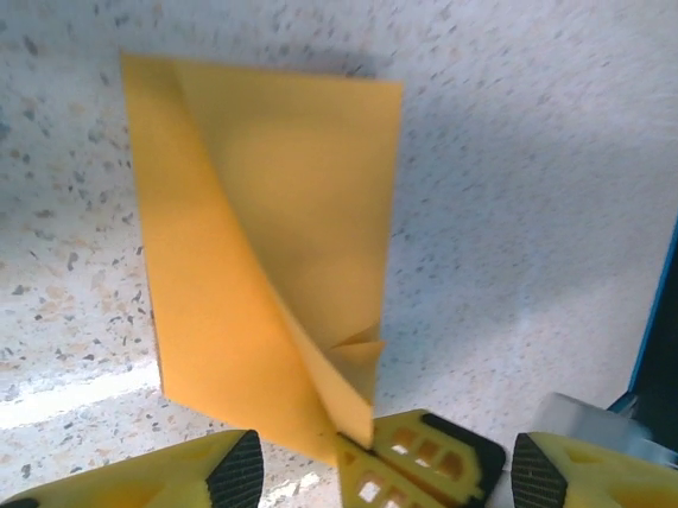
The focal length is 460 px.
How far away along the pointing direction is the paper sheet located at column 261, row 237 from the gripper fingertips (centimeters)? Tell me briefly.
Looks like 8 cm.
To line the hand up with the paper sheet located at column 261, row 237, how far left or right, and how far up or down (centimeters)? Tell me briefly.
Just 4 cm left and 1 cm up.
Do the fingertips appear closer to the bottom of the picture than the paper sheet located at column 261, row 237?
Yes.
